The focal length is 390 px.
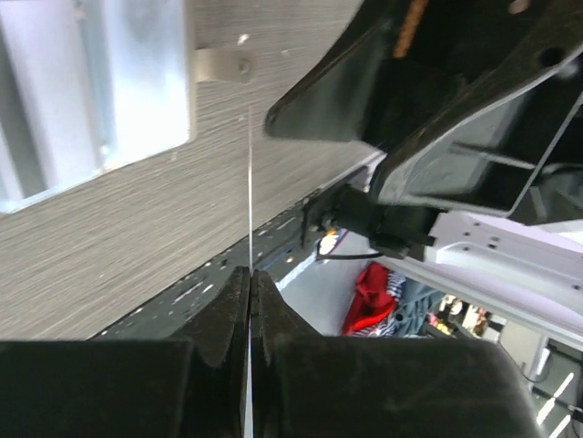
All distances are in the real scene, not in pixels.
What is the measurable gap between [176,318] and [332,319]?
0.55 m

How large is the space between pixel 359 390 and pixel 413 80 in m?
0.21

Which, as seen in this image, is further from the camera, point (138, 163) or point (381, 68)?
point (138, 163)

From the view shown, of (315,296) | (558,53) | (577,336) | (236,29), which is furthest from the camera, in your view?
(577,336)

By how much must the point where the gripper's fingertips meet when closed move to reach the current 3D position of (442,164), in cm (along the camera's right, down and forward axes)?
(7.3, -3.9, 0.5)

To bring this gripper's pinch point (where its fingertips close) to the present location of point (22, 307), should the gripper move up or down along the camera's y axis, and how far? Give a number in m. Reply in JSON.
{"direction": "down", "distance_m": 0.034}

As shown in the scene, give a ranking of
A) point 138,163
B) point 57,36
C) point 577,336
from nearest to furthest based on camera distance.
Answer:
point 57,36 → point 138,163 → point 577,336

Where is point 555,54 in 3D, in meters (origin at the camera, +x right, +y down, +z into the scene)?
(0.094, -0.059, 0.149)

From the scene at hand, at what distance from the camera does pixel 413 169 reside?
0.460 feet

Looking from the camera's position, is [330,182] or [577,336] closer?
[330,182]

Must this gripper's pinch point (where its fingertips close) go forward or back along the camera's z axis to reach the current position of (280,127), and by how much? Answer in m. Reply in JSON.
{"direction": "forward", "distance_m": 0.032}

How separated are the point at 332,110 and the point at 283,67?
0.18 meters

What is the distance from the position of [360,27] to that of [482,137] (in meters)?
0.08

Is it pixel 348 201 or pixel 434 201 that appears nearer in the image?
pixel 434 201

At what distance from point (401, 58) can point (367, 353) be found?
211mm

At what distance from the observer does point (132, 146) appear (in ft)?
0.76

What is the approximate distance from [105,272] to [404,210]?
1.251 ft

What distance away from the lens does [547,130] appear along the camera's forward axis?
0.17m

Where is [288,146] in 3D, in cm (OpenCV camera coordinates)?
(-0.5, -7.7, 42.3)

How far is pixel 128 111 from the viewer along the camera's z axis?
0.725 feet

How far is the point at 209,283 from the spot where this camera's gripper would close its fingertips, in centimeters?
24.8

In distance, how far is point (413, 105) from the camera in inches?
8.36

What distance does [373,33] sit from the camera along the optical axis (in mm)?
193

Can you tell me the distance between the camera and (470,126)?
0.494 ft

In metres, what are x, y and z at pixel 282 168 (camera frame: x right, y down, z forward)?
(-0.011, -0.055, 0.429)

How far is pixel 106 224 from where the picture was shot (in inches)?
9.77

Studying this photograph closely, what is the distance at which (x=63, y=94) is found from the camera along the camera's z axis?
18.2 cm
